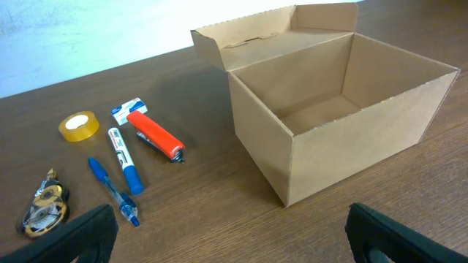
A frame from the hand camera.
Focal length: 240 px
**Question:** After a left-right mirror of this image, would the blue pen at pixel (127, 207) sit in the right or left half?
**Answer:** Right.

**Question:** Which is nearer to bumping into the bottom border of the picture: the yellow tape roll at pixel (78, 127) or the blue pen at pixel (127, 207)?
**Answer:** The blue pen.

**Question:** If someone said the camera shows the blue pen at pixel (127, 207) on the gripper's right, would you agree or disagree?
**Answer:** Disagree.

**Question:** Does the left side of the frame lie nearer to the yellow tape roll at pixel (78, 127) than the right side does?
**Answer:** Yes.

